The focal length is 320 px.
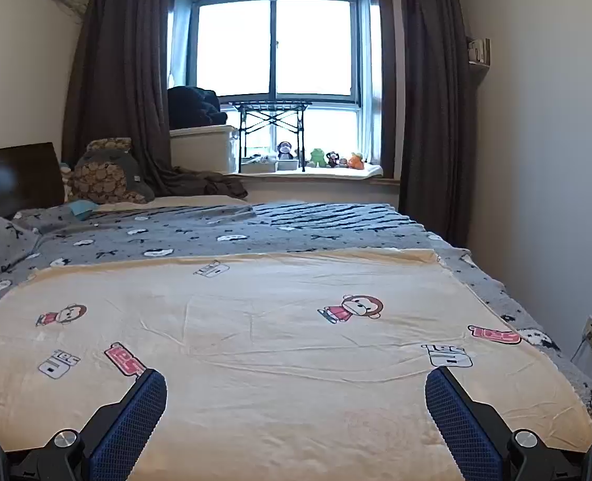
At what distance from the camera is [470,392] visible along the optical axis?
327 millimetres

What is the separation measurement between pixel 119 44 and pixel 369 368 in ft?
7.464

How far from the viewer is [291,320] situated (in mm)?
525

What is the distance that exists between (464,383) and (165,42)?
2.126 metres

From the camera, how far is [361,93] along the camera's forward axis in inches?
94.23

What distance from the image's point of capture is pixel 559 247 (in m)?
1.075

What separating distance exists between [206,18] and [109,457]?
303.9 cm

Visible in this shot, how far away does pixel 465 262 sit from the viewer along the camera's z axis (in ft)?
2.525

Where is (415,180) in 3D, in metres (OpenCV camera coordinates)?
(0.694, -0.366, 1.773)

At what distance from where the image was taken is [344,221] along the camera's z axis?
3.966 ft

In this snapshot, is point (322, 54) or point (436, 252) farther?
point (322, 54)

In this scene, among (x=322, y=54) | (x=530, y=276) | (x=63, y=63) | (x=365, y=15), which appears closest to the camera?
(x=530, y=276)

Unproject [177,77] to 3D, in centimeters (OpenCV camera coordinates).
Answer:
(-91.3, -132.2, 220.0)

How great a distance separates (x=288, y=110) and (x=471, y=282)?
6.351 ft

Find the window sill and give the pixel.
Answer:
(309, 169)

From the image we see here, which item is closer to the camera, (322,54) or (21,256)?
(21,256)

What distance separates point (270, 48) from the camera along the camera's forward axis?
92.52 inches

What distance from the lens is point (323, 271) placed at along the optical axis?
0.731 metres
